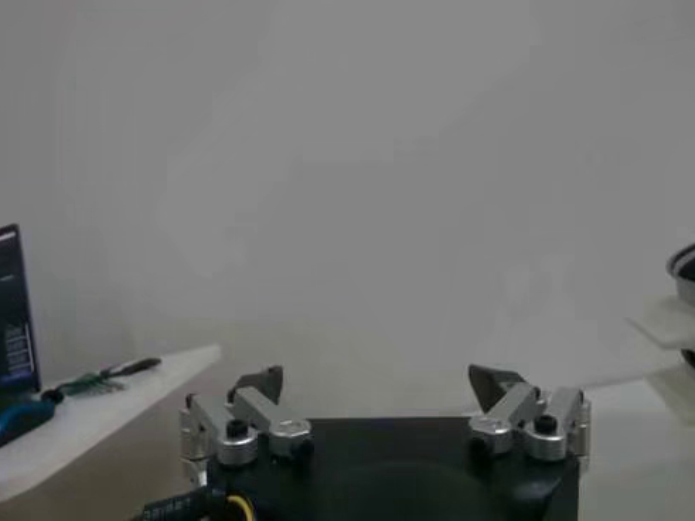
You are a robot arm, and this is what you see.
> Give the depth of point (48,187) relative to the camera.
0.819 m.
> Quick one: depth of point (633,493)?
0.442 m, roughly.
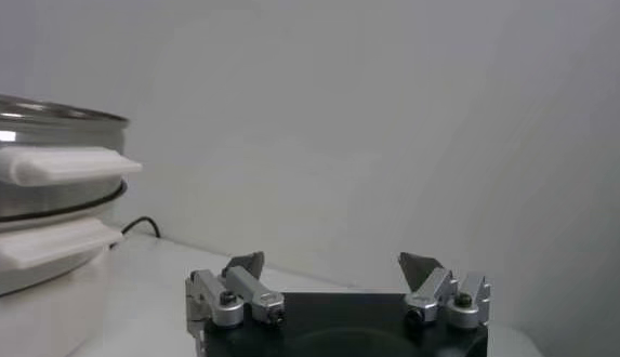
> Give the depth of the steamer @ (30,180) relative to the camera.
0.224 m.
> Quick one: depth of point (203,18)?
0.599 m, roughly.
